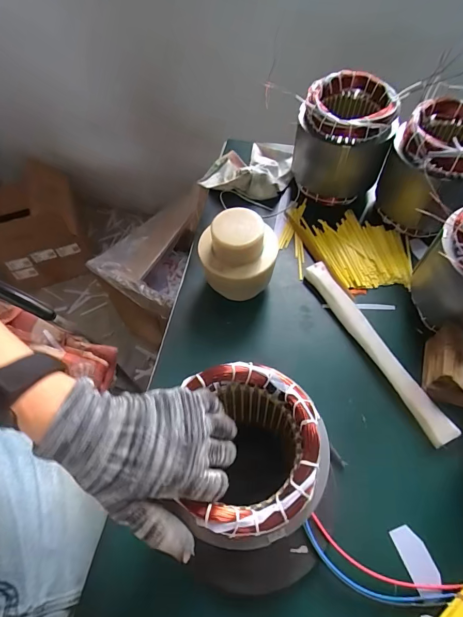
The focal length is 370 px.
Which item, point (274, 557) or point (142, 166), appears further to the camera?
point (142, 166)

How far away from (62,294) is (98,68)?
0.795m

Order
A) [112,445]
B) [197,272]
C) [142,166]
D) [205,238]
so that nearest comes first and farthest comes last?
[112,445] < [205,238] < [197,272] < [142,166]

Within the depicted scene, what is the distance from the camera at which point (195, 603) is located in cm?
38.9

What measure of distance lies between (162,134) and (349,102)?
73.3 centimetres

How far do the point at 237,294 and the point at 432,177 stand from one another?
13.10 inches

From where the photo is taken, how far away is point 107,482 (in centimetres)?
25.4

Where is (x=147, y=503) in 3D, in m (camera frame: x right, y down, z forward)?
(-0.060, 0.140, 0.263)

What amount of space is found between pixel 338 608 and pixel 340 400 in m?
0.223

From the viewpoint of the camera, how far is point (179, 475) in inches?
10.24

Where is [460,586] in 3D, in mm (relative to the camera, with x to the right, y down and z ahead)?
(237, 289, 380)

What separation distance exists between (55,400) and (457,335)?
468 mm

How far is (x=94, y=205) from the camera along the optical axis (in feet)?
5.257

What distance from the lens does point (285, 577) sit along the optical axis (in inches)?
15.21

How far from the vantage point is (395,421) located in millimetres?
478

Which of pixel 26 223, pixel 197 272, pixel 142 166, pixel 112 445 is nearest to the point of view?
pixel 112 445

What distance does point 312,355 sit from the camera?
52.9 centimetres

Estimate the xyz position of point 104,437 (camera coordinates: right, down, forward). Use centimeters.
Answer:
(-9.0, 9.1, 25.9)

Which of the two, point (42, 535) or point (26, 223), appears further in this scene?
point (26, 223)

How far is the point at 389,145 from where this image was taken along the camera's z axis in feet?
1.918

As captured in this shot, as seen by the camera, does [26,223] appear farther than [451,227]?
Yes

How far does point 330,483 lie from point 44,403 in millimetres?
338

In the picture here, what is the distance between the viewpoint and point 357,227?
0.640m
